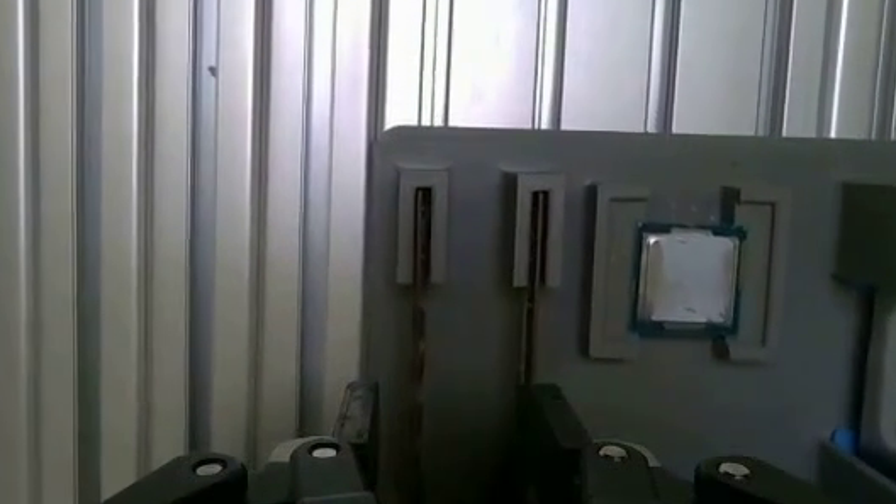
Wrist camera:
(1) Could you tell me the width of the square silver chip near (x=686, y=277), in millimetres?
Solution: 34 millimetres
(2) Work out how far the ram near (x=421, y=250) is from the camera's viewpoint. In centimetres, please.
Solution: 21.0 centimetres
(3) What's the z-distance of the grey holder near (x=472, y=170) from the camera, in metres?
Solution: 0.223 metres
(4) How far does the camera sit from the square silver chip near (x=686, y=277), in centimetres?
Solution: 21.7 centimetres
